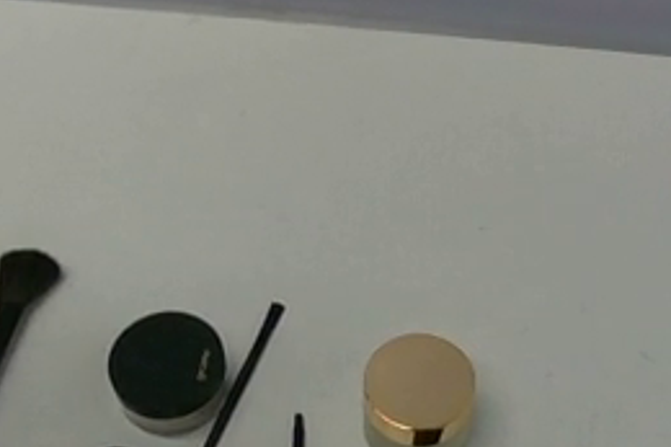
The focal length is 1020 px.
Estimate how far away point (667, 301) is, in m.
0.567
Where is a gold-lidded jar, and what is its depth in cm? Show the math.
Pixel: (419, 375)
Edge pixels: (365, 403), (473, 403)
Apparent size = 473 - 365 = 108 px
True size ≈ 5.2 cm
Distance = focal length × true size / apparent size = 1020 × 5.2 / 108 = 49.1 cm
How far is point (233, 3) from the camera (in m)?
0.740
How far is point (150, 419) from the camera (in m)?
0.522
